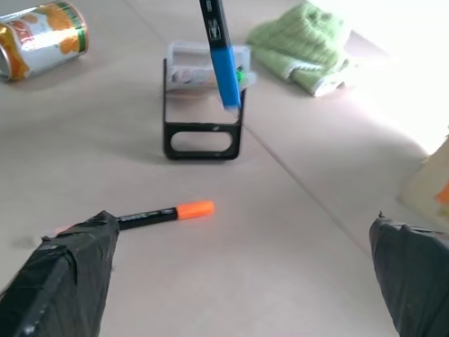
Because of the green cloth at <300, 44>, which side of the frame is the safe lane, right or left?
left

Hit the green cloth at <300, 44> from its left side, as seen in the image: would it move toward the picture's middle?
no

